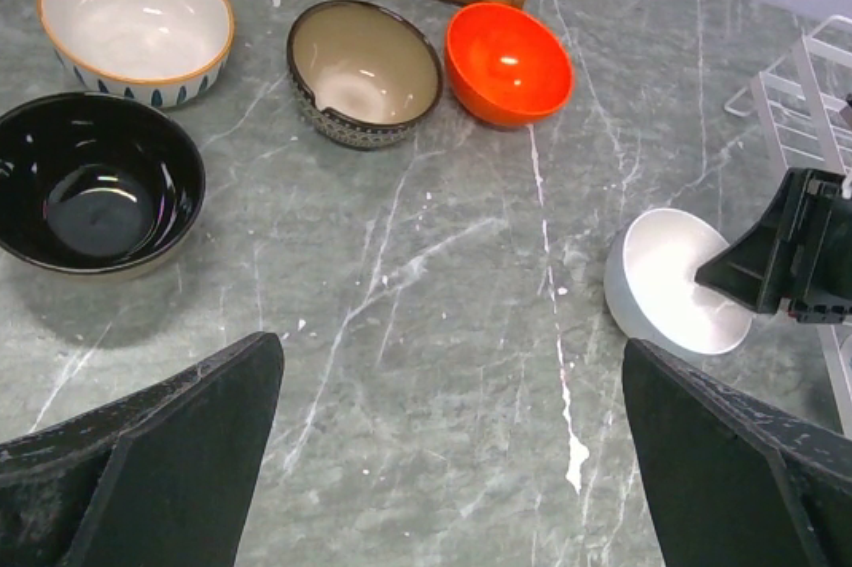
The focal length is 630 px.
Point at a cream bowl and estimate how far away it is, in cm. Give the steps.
Location: (645, 273)
Edge pixels: (645, 213), (696, 354)
Size in pixels = √((696 - 645)² + (354 - 213)²) = 150 px
Physical size ≈ 11.2 cm
Distance = focal length · physical size / size in pixels = 630 · 11.2 / 150 = 47.0 cm
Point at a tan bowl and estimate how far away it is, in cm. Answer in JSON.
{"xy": [367, 70], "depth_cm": 48.1}
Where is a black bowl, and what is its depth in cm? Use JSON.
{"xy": [83, 182], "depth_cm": 36.6}
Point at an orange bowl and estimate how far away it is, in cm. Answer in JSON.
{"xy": [508, 66], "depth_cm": 53.8}
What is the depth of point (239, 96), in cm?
45.4
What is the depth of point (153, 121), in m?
0.362
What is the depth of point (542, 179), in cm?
53.3
